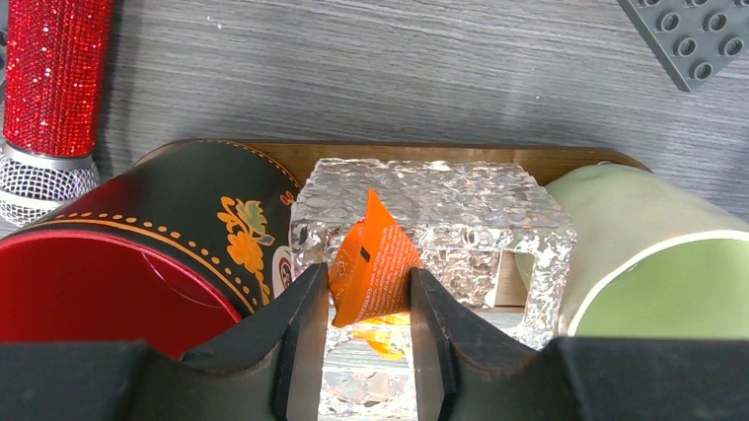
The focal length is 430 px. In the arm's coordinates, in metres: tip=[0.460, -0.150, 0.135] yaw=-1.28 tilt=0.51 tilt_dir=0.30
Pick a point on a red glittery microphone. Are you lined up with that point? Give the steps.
Red glittery microphone: at (40, 172)
Spot straight below the gripper: (364, 271)
Gap right in the image ≈ -0.164 m
Gap up in the image ≈ 0.017 m
Image right, in the arm's axes = (cos(yaw), sin(yaw)) = (cos(-1.28), sin(-1.28)) = (0.287, -0.958)
Image up, in the arm's axes = (-sin(yaw), cos(yaw)) = (0.958, 0.287)
Move = gap right × image right + gap up × image up = -0.164 × (0.287, -0.958) + 0.017 × (0.958, 0.287) = (-0.031, 0.162) m
New position = tip + move = (0.460, -0.150) + (-0.031, 0.162) = (0.429, 0.012) m
Length of the move = √((-0.031)² + 0.162²) = 0.165 m
Lined up (within 0.02 m)? 0.165 ≥ 0.02, so no
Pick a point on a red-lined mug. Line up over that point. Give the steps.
Red-lined mug: at (134, 288)
Spot straight below the gripper: (364, 271)
Gap right in the image ≈ -0.122 m
Gap up in the image ≈ -0.043 m
Image right, in the arm's axes = (cos(yaw), sin(yaw)) = (cos(-1.28), sin(-1.28)) = (0.287, -0.958)
Image up, in the arm's axes = (-sin(yaw), cos(yaw)) = (0.958, 0.287)
Move = gap right × image right + gap up × image up = -0.122 × (0.287, -0.958) + (-0.043) × (0.958, 0.287) = (-0.076, 0.105) m
New position = tip + move = (0.460, -0.150) + (-0.076, 0.105) = (0.384, -0.045) m
Length of the move = √((-0.076)² + 0.105²) = 0.130 m
Lined up already (within 0.02 m)? 0.130 ≥ 0.02, so no
